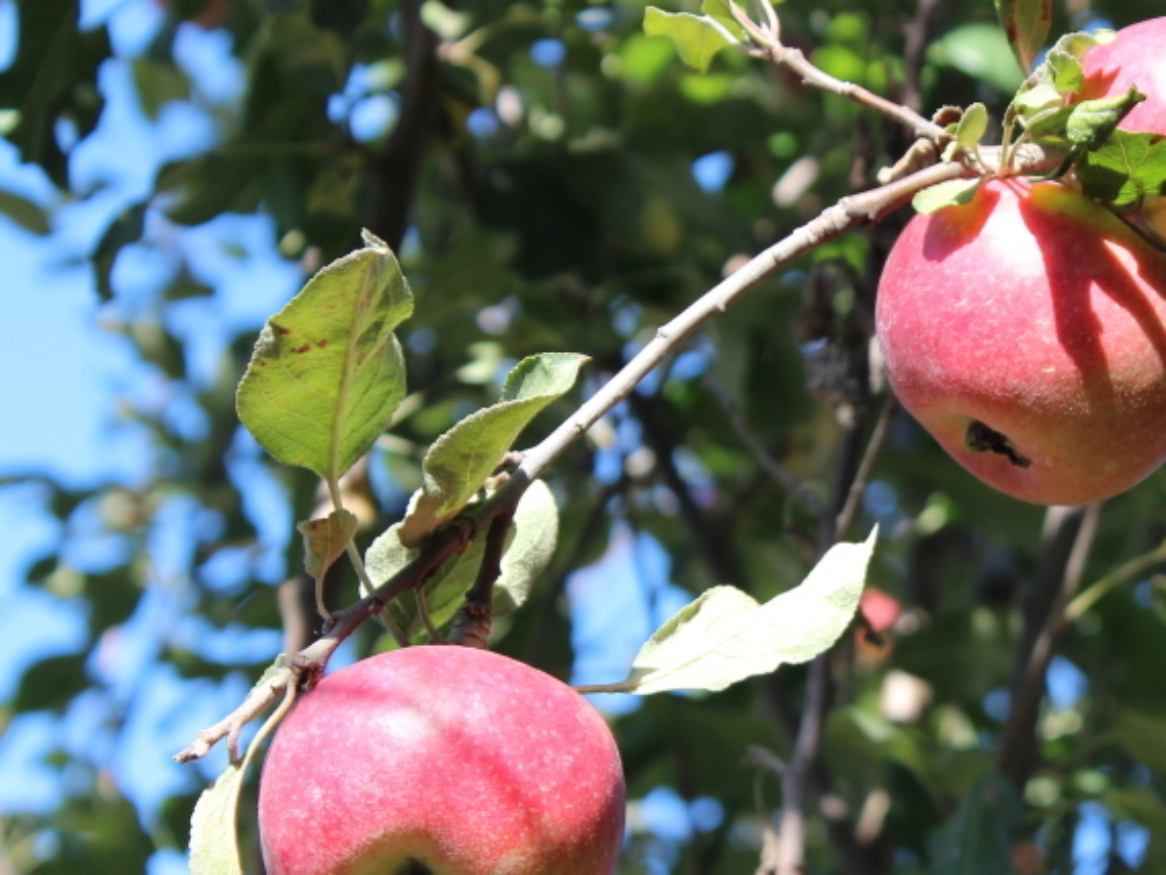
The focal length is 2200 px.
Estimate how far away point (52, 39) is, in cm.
74.2
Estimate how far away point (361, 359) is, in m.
0.44
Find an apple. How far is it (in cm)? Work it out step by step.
Position in the image: (441, 818)
Edge pixels: (265, 859), (621, 771)
Size in the image = √((621 - 265)² + (859 - 771)²) = 367 px
Actual size ≈ 7.2 cm
Depth = focal length · actual size / size in the image = 2200 · 7.2 / 367 = 43.2 cm
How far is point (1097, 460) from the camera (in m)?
0.47
